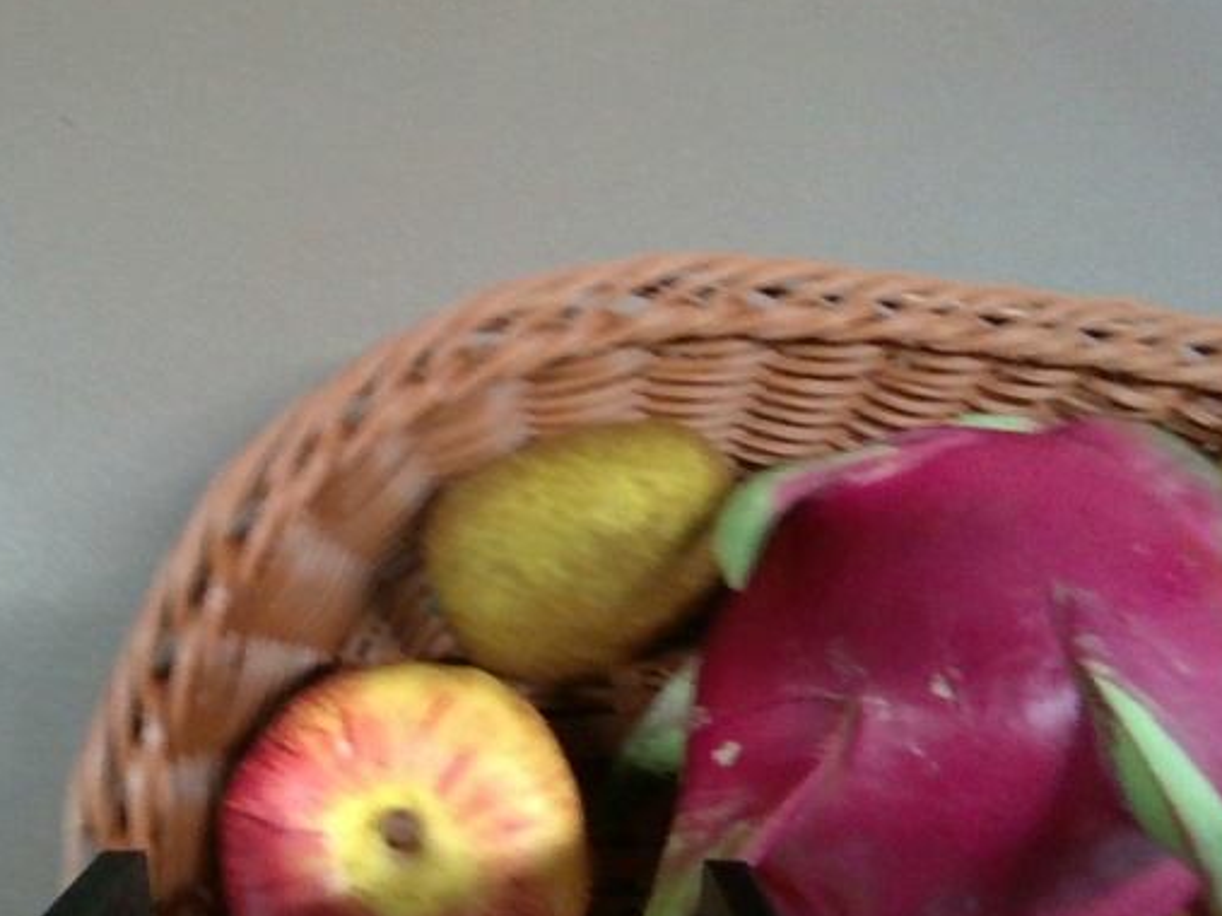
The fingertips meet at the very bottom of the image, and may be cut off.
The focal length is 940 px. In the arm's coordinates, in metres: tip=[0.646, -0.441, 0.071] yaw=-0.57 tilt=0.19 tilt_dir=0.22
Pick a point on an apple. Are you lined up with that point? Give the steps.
Apple: pixel (401, 847)
Spot straight below the gripper: (426, 913)
Offset right in the picture ~ -0.003 m
Offset up in the picture ~ 0.011 m
Picture right, in the arm's axes = (cos(yaw), sin(yaw)) = (cos(-0.57), sin(-0.57)) = (0.842, -0.540)
Picture up, in the arm's axes = (-sin(yaw), cos(yaw)) = (0.540, 0.842)
Move = offset right * picture right + offset up * picture up = -0.003 * (0.842, -0.540) + 0.011 * (0.540, 0.842) = (0.003, 0.011) m
Goal = tip + move = (0.646, -0.441) + (0.003, 0.011) = (0.649, -0.430) m
Distance to move = sqrt(0.003**2 + 0.011**2) = 0.011 m
Lined up (within 0.02 m)? 0.011 < 0.02, so yes
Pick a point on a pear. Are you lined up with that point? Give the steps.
Pear: pixel (574, 548)
Spot straight below the gripper: (426, 913)
Offset right in the picture ~ 0.030 m
Offset up in the picture ~ 0.064 m
Picture right, in the arm's axes = (cos(yaw), sin(yaw)) = (cos(-0.57), sin(-0.57)) = (0.842, -0.540)
Picture up, in the arm's axes = (-sin(yaw), cos(yaw)) = (0.540, 0.842)
Move = offset right * picture right + offset up * picture up = 0.030 * (0.842, -0.540) + 0.064 * (0.540, 0.842) = (0.060, 0.038) m
Goal = tip + move = (0.646, -0.441) + (0.060, 0.038) = (0.706, -0.403) m
Distance to move = sqrt(0.060**2 + 0.038**2) = 0.071 m
Lined up (within 0.02 m)? 0.071 >= 0.02, so no
